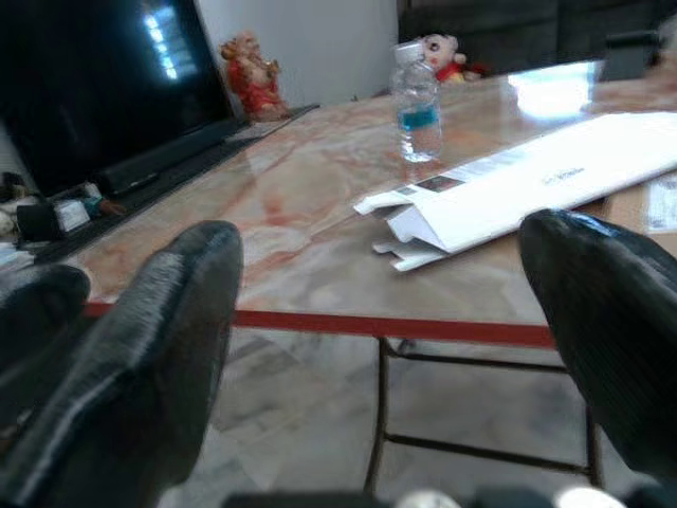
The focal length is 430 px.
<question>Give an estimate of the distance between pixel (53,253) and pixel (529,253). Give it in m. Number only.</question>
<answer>1.248</answer>
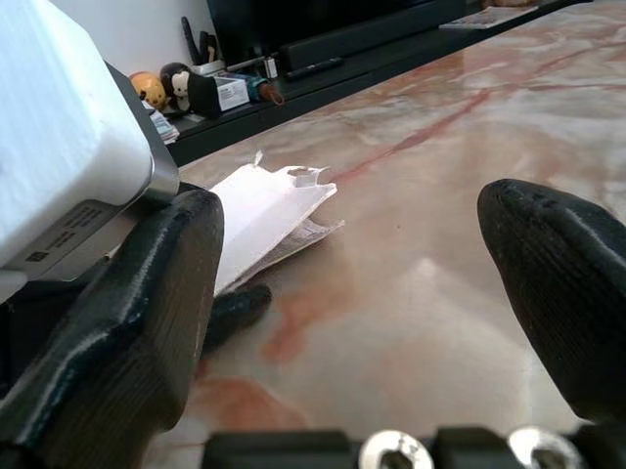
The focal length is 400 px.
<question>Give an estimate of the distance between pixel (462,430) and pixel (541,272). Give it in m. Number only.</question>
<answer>0.037</answer>
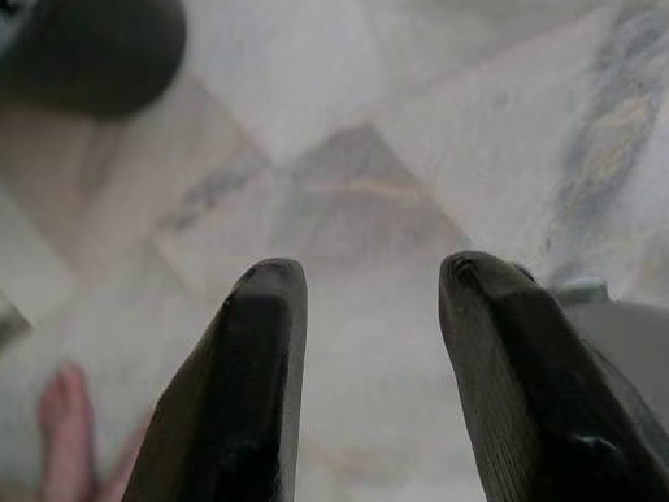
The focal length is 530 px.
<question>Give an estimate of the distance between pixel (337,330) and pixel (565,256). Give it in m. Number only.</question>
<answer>0.293</answer>
